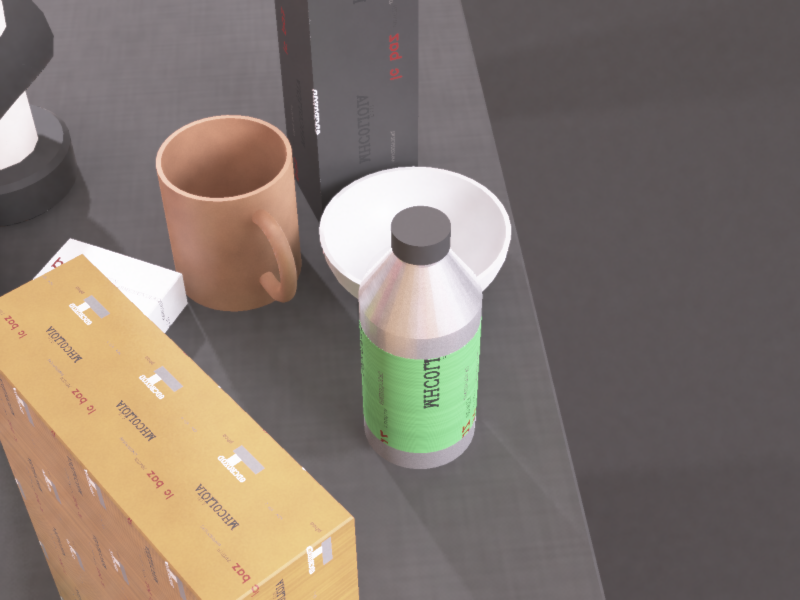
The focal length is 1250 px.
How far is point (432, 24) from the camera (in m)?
1.021
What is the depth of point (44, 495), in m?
0.530
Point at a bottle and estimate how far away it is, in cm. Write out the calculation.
Pixel: (420, 344)
Opposite edges: (360, 337), (479, 337)
Span in the image = 479 - 360 = 119 px
Physical span ~ 6.3 cm
Distance = focal length * physical span / span in the image = 1250 * 6.3 / 119 = 66.2 cm
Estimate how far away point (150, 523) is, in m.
0.425
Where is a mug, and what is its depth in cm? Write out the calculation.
Pixel: (235, 227)
Opposite edges: (219, 116), (239, 310)
Span in the image = sqrt((239 - 219)**2 + (310 - 116)**2) = 195 px
Physical span ~ 12.2 cm
Distance = focal length * physical span / span in the image = 1250 * 12.2 / 195 = 78.2 cm
